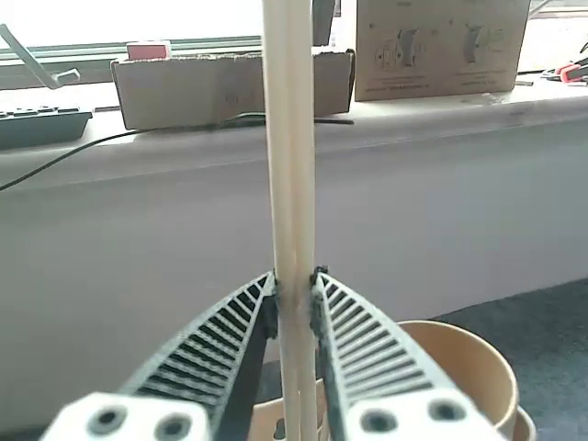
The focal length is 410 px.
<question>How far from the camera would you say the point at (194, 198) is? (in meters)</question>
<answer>Depth: 0.389 meters.</answer>
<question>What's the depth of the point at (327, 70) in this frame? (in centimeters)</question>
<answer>Approximately 33.5 centimeters.</answer>
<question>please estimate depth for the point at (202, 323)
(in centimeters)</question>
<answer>10.7 centimeters.</answer>
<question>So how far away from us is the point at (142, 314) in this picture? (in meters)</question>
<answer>Close to 0.414 meters.</answer>
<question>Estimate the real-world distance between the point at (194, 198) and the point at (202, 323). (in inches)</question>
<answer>Just about 11.6 inches.</answer>
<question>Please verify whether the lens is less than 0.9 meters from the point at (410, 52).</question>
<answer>Yes</answer>
